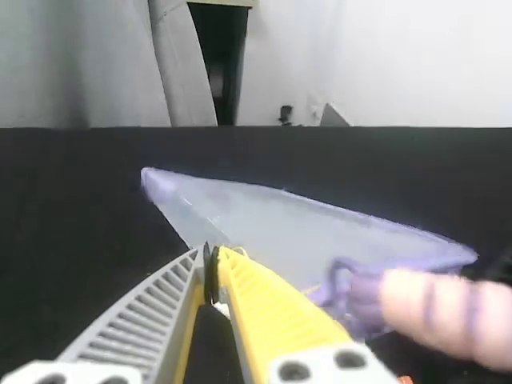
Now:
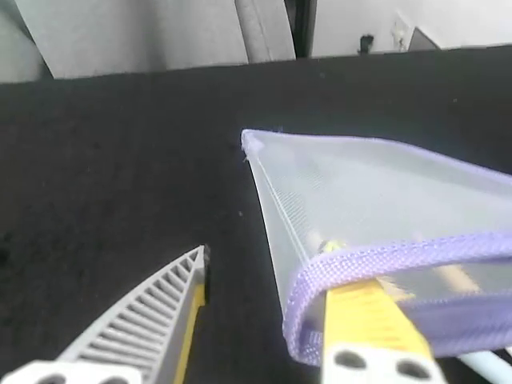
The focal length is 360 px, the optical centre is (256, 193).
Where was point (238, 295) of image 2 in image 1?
hidden
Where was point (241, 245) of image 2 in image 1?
hidden
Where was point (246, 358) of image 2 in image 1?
out of view
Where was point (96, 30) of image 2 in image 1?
[14, 83]
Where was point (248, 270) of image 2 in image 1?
hidden
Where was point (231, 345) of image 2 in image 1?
out of view
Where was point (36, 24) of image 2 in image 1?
out of view
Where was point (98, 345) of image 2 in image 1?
on the gripper
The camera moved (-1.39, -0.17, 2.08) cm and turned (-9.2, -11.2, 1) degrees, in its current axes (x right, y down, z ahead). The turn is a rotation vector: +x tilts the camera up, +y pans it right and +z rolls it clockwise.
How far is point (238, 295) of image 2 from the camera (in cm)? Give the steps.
Same point in image 1: hidden, so can't triangulate
Depth by eye ≈ 25.0 cm
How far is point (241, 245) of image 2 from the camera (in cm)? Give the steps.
Same point in image 1: hidden, so can't triangulate
Depth by eye ≈ 27.8 cm
